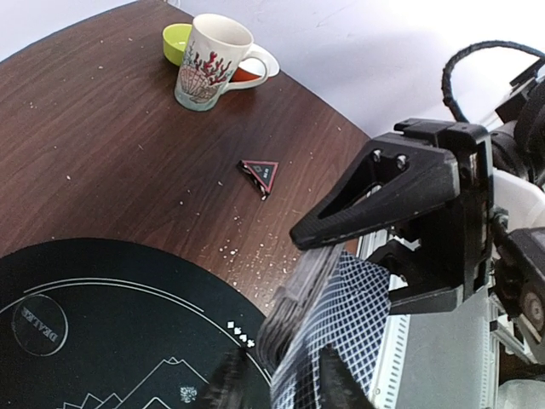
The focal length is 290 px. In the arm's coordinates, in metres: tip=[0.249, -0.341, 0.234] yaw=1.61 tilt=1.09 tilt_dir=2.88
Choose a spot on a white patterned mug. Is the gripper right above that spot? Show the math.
White patterned mug: at (224, 54)
Spot straight below the gripper: (283, 359)
Offset right in the image ≈ -0.039 m
Offset up in the image ≈ 0.357 m
Image right, in the arm's axes = (cos(yaw), sin(yaw)) = (cos(1.61), sin(1.61)) = (-0.039, 0.999)
Image up, in the arm's axes = (-sin(yaw), cos(yaw)) = (-0.999, -0.039)
Move = offset right × image right + offset up × image up = -0.039 × (-0.039, 0.999) + 0.357 × (-0.999, -0.039) = (-0.355, -0.053) m
Target = tip + move = (0.249, -0.341) + (-0.355, -0.053) = (-0.106, -0.394) m
Length of the move = √((-0.355)² + (-0.053)²) = 0.359 m
Lined up (within 0.02 m)? 0.359 ≥ 0.02, so no
